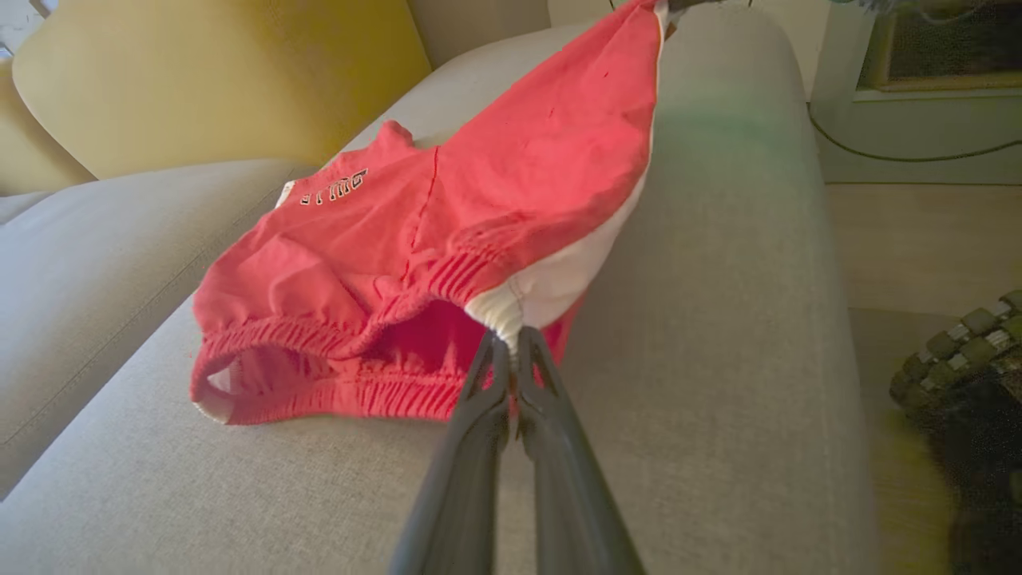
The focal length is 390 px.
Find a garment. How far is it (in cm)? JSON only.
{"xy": [310, 328], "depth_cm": 18.7}
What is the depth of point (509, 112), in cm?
27.8
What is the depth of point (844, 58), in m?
0.63
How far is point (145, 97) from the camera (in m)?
0.71
